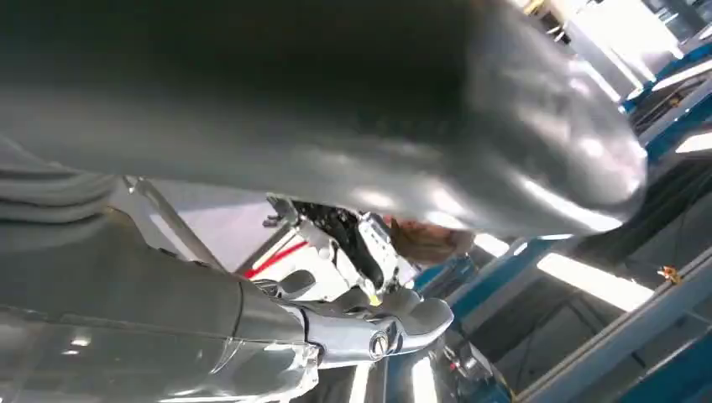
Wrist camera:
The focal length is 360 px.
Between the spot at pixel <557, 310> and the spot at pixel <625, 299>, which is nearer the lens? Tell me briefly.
Should be the spot at pixel <625, 299>.
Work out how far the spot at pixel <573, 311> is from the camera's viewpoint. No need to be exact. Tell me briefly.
3.1 meters or so.
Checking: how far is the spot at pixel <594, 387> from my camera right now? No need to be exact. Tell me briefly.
It's roughly 2.2 meters from the lens.
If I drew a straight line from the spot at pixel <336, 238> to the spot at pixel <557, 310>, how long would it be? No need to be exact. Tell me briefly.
Roughly 2.3 meters.
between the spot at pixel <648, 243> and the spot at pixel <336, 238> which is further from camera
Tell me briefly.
The spot at pixel <648, 243>, I'd say.
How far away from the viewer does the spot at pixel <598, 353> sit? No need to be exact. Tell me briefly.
Depth: 2.2 meters.
